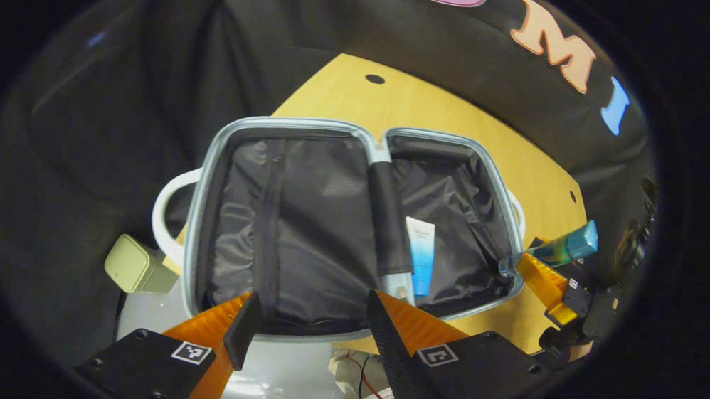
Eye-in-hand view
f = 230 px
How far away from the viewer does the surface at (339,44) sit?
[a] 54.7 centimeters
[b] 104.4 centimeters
[a]
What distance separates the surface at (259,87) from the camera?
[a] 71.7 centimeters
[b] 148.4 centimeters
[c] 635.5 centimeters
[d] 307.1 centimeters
[a]
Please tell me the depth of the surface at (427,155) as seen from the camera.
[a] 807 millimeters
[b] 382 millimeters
[b]
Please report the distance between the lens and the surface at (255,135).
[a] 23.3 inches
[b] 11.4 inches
[b]
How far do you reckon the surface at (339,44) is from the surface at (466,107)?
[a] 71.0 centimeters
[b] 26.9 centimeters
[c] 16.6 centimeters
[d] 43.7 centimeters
[d]
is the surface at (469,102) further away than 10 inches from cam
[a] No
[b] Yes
[b]
